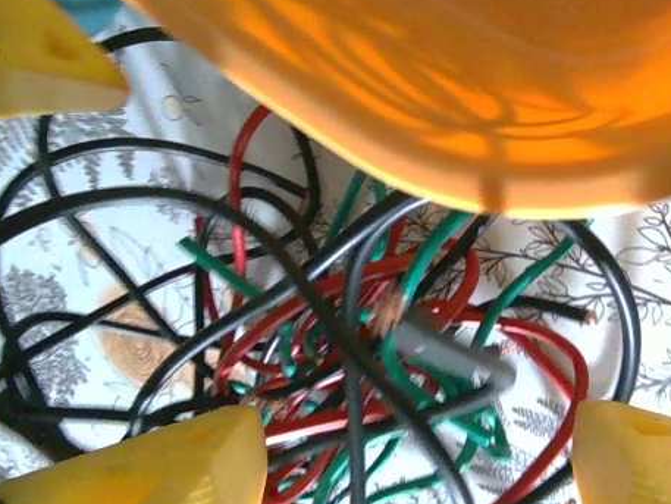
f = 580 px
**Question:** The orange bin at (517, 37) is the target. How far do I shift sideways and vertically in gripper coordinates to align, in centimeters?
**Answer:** right: 2 centimeters / up: 5 centimeters

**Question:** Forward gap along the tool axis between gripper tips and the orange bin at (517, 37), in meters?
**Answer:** approximately 0.07 meters

